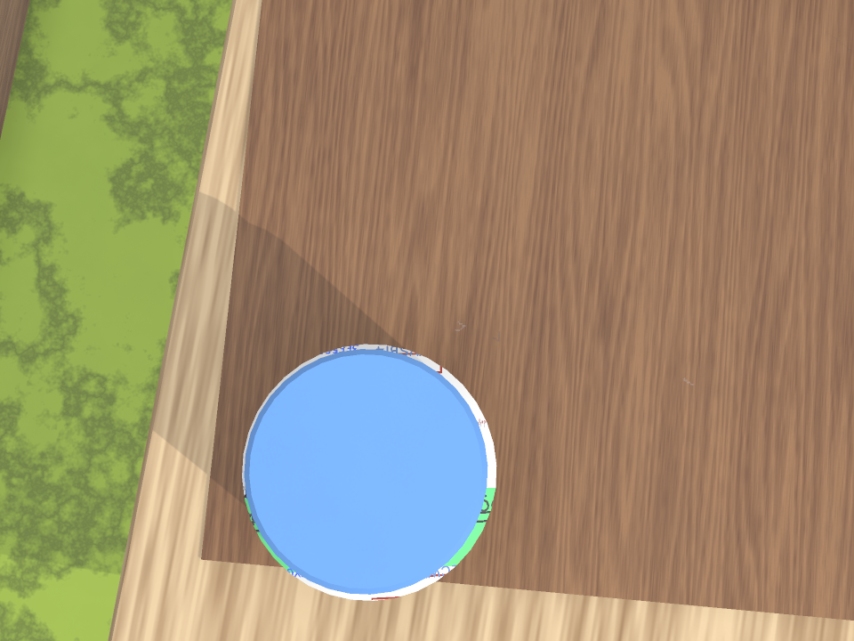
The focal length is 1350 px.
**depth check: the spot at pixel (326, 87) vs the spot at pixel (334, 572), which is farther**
the spot at pixel (326, 87)

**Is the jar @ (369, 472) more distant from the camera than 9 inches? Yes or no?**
yes

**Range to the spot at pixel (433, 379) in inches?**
approximately 17.6 inches

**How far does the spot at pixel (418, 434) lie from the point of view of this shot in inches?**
approximately 17.5 inches

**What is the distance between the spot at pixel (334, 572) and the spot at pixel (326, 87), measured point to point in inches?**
approximately 8.5 inches

